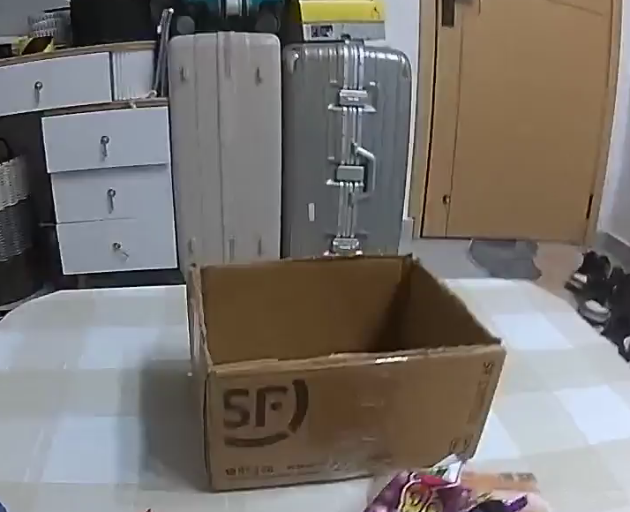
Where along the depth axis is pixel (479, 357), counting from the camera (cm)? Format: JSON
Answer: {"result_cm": 40}
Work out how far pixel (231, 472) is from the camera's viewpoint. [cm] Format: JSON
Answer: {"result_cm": 38}
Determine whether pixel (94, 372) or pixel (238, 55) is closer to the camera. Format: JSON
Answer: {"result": "pixel (94, 372)"}
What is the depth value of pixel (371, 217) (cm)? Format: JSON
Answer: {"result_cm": 202}
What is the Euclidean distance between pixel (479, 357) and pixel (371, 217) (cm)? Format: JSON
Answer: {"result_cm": 164}
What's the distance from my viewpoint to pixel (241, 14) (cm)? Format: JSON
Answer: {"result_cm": 171}
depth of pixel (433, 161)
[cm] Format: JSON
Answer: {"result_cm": 258}
